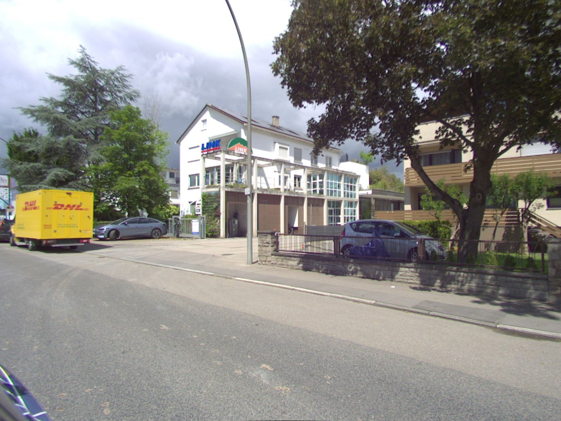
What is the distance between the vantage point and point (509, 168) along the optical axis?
1848cm

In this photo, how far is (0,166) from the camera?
80.1 feet

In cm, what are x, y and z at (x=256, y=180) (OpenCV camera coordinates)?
(-197, -238, 2857)

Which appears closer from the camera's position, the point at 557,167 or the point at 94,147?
the point at 557,167

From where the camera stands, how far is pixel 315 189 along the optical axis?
1554 inches

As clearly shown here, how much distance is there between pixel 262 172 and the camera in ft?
109

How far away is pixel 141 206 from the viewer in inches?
1045

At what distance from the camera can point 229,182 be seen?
104 feet

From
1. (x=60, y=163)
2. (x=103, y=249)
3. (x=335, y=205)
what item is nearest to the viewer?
(x=103, y=249)

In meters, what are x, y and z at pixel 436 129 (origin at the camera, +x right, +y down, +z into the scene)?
(3.95, -1.97, 8.73)

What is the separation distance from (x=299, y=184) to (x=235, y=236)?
1162 cm

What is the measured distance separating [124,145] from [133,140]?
1.80 meters

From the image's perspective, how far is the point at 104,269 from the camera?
35.8 ft

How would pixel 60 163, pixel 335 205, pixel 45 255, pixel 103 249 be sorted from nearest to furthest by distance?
pixel 45 255 < pixel 103 249 < pixel 60 163 < pixel 335 205

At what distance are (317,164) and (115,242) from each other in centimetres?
2346

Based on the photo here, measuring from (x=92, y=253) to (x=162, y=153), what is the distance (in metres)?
16.7

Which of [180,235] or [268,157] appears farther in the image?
[268,157]

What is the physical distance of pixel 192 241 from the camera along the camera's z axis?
24.6 meters

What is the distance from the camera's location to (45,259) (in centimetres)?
1405

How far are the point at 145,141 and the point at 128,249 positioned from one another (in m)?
11.6

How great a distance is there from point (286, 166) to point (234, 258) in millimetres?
18559

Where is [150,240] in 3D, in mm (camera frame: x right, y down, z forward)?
(-9422, 2114, 25583)

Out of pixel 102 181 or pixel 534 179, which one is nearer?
pixel 534 179
